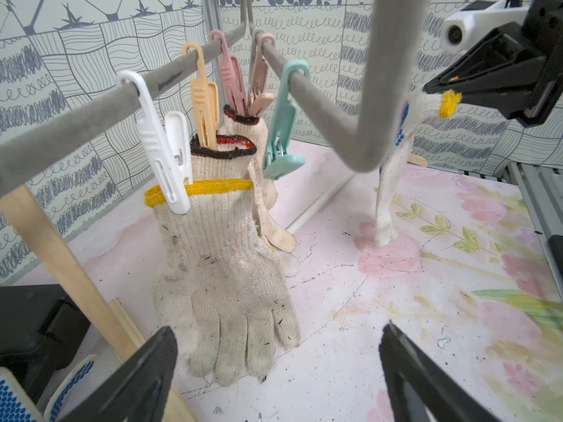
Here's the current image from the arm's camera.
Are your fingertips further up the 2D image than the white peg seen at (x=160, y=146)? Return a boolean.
false
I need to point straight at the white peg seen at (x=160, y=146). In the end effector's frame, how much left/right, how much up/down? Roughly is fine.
left by 3 inches; up by 2 inches
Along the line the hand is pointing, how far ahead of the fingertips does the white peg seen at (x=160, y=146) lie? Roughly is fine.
3 inches
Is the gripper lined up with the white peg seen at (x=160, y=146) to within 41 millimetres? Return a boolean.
false
